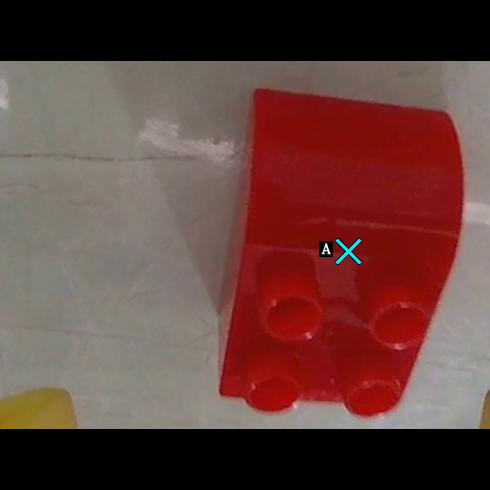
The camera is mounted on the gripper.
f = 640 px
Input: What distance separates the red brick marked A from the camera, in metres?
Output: Approximately 0.091 m
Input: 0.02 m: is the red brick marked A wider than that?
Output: Yes
